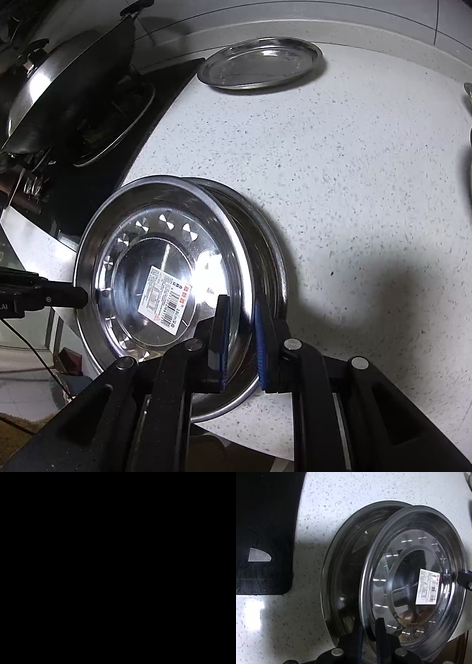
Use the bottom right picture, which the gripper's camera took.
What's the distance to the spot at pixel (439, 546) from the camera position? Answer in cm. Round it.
Around 16 centimeters
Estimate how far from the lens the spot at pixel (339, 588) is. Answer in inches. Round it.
Around 5 inches
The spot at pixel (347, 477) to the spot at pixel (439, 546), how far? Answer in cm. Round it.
Around 13 centimeters
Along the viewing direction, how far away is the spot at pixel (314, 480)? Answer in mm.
Around 144 millimeters
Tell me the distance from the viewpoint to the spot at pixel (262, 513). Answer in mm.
Around 118 millimeters
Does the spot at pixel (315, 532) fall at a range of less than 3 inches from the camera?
No
